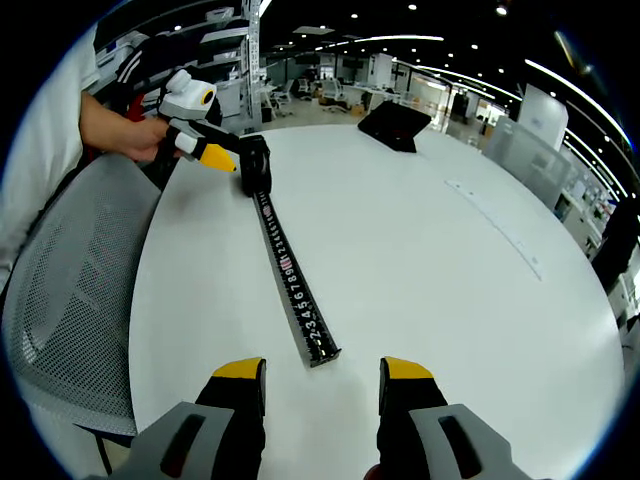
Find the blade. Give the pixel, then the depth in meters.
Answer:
(293, 291), 0.191 meters

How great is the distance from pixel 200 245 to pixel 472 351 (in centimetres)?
33.8

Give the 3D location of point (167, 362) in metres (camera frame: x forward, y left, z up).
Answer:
(0.140, 0.145, -0.101)

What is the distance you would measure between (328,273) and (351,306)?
0.143 ft

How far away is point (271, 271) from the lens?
0.714 ft

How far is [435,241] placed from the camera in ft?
0.864

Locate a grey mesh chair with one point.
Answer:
[70,301]

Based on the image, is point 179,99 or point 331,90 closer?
point 179,99

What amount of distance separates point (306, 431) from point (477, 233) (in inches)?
14.22

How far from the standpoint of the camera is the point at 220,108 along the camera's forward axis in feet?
2.965

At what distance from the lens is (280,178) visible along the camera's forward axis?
349 mm

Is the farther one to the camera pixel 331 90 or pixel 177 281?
pixel 331 90

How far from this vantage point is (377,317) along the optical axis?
0.622ft

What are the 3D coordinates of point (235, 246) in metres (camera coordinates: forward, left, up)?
(0.239, 0.104, 0.010)

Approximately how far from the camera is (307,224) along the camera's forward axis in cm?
27.0

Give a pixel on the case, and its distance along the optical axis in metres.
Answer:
(254, 158), 0.268 metres

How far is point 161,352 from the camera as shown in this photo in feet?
0.475

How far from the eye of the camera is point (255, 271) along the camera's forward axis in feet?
0.712

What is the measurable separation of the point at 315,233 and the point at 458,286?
18.9cm

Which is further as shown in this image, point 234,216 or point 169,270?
point 234,216
